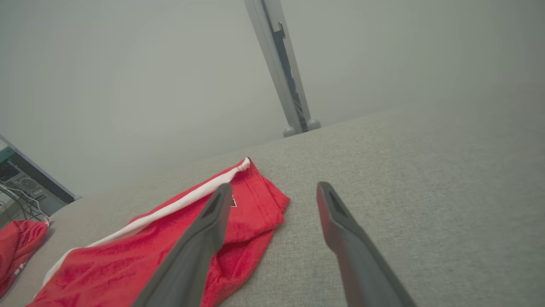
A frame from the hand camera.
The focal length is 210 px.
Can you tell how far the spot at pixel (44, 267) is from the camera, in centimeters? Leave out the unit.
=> 29.2
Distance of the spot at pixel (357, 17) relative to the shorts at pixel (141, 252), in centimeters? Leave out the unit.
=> 55.9
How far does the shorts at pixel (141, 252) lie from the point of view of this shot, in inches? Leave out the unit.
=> 8.5
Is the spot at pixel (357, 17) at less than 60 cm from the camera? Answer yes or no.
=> yes
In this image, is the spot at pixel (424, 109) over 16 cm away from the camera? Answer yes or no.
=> yes
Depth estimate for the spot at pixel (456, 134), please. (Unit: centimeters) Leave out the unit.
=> 21.7
